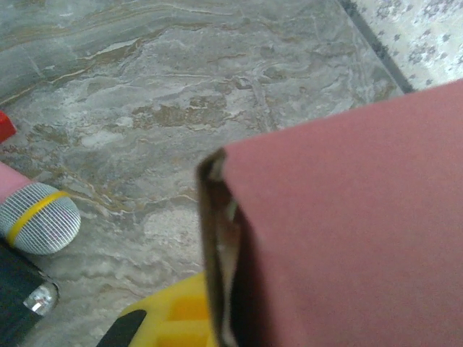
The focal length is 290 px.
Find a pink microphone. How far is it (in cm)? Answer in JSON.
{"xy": [39, 213], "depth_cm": 20.2}
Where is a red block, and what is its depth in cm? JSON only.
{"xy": [7, 128], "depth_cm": 23.9}
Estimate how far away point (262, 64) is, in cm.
41.3
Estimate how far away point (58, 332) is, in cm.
22.7
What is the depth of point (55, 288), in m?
0.193
